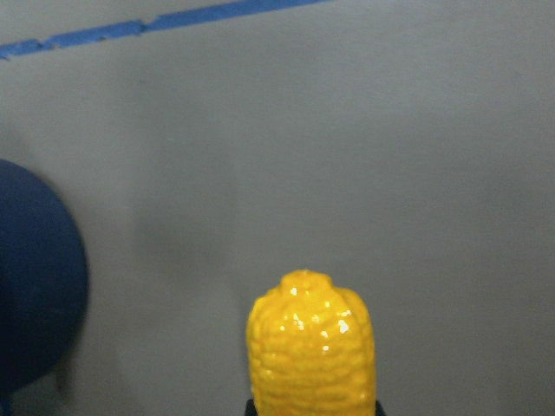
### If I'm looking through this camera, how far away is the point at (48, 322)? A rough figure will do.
about 23 cm

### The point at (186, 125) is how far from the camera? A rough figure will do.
about 26 cm

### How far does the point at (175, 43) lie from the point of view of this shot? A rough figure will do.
about 26 cm

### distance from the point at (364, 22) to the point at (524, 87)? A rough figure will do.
about 10 cm

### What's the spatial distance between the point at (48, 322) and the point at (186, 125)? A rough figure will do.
about 14 cm

